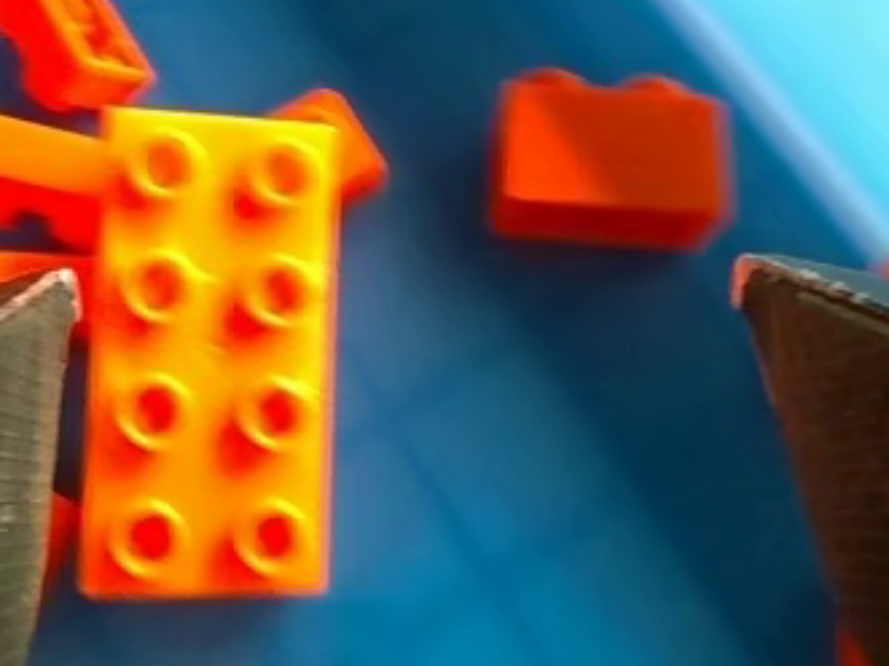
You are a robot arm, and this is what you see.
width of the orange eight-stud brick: 1.2 in
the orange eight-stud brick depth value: 5.4 in
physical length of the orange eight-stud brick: 2.5 in
